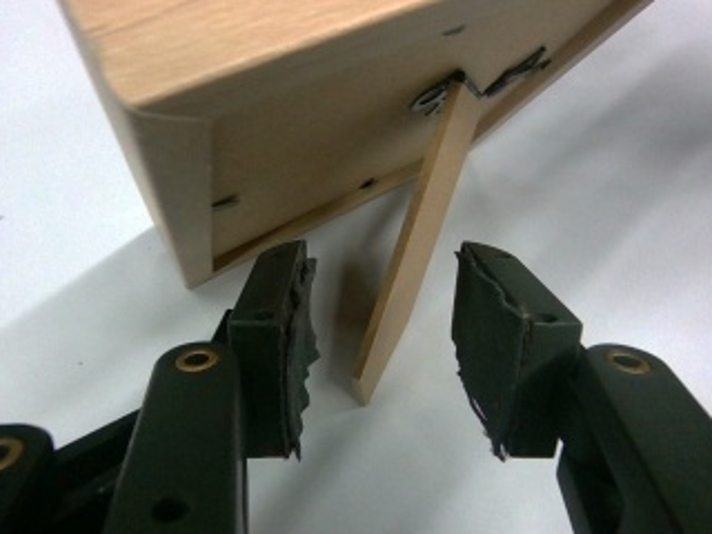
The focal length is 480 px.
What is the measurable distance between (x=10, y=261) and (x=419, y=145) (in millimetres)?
141

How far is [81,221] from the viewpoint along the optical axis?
0.169 metres

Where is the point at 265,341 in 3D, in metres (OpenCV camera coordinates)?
(-0.014, 0.011, 0.073)

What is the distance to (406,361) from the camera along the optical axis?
0.493 feet

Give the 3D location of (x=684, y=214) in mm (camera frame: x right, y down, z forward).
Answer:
(125, -20, 188)

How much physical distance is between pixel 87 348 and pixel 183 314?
30mm

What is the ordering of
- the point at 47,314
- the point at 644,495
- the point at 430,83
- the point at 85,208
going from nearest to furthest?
the point at 644,495 → the point at 430,83 → the point at 47,314 → the point at 85,208

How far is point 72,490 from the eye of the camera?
0.061 metres

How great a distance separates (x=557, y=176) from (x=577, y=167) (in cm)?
1.1

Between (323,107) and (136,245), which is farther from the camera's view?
(136,245)

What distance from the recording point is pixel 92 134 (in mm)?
190

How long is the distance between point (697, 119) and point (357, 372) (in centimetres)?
20.1

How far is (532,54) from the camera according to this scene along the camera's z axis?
0.114m

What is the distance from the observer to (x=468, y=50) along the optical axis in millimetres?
75

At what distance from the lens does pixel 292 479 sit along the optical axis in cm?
13.1

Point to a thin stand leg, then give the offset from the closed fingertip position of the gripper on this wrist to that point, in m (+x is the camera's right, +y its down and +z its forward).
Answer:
[417,248], offset (0.008, -0.012, -0.010)

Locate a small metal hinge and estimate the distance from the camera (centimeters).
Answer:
(439,94), 9.1 centimeters

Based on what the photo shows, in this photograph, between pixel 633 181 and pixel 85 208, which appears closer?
pixel 85 208

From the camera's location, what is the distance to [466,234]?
0.177 metres
